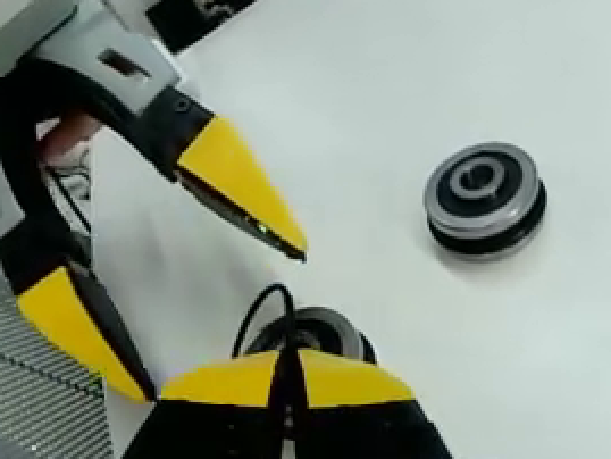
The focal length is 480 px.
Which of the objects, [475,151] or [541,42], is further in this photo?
[541,42]

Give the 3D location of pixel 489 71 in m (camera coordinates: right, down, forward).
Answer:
(0.097, -0.078, 0.226)

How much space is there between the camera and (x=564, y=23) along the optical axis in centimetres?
21.9

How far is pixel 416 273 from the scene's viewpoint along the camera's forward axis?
16.9 centimetres

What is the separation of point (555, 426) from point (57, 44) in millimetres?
205

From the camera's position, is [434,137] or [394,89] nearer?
[434,137]

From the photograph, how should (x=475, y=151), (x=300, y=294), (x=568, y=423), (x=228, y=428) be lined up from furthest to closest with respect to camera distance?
(x=300, y=294) > (x=475, y=151) > (x=568, y=423) > (x=228, y=428)

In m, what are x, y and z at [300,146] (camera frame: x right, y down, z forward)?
(-0.002, -0.047, 0.268)

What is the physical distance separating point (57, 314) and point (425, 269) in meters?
0.122

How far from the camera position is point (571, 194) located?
154 millimetres

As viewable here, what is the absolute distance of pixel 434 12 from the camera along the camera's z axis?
304 millimetres

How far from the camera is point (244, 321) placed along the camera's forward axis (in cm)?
19.1

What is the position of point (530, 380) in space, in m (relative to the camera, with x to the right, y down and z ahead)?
(0.063, 0.045, 0.121)

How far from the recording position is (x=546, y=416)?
4.39 inches

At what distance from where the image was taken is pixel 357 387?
0.093 meters

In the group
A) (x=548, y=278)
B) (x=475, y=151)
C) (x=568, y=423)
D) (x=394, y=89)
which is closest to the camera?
(x=568, y=423)

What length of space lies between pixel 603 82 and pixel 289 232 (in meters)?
0.155

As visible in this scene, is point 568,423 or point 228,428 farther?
point 568,423

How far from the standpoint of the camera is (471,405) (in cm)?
12.6

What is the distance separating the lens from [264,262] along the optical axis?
0.707ft

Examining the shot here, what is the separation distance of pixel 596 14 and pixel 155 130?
0.233m

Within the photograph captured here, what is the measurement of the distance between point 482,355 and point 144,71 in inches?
5.61

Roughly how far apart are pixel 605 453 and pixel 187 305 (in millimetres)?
180
